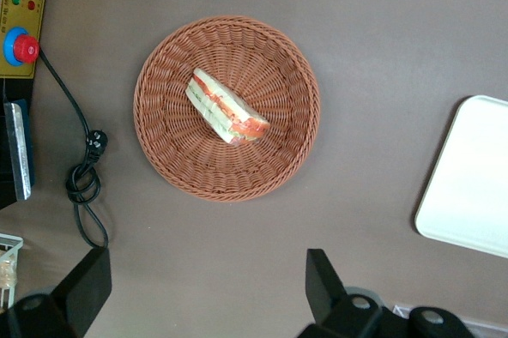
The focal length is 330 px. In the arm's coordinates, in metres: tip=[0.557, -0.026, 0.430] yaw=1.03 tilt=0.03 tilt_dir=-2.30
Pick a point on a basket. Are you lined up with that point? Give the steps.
Basket: at (160, 156)
Spot straight below the gripper: (235, 137)
Offset right in the image ≈ -0.122 m
Offset up in the image ≈ -0.026 m
Image right, in the arm's axes = (cos(yaw), sin(yaw)) = (cos(1.03), sin(1.03)) = (0.515, 0.857)
Image up, in the arm's axes = (-sin(yaw), cos(yaw)) = (-0.857, 0.515)
Move = offset right · image right + offset up · image up = -0.122 · (0.515, 0.857) + (-0.026) · (-0.857, 0.515) = (-0.041, -0.118) m
Goal = tip + move = (0.557, -0.026) + (-0.041, -0.118) = (0.516, -0.144) m
Distance to move = √((-0.041)² + (-0.118)²) = 0.125 m
Lined up (within 0.02 m)? 0.125 ≥ 0.02, so no
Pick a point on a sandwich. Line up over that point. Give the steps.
Sandwich: at (226, 106)
Spot straight below the gripper: (235, 137)
Offset right in the image ≈ -0.009 m
Offset up in the image ≈ 0.058 m
Image right, in the arm's axes = (cos(yaw), sin(yaw)) = (cos(1.03), sin(1.03)) = (0.515, 0.857)
Image up, in the arm's axes = (-sin(yaw), cos(yaw)) = (-0.857, 0.515)
Move = offset right · image right + offset up · image up = -0.009 · (0.515, 0.857) + 0.058 · (-0.857, 0.515) = (-0.054, 0.022) m
Goal = tip + move = (0.557, -0.026) + (-0.054, 0.022) = (0.503, -0.004) m
Distance to move = √((-0.054)² + 0.022²) = 0.058 m
Lined up before moving (within 0.02 m)? 0.058 ≥ 0.02, so no
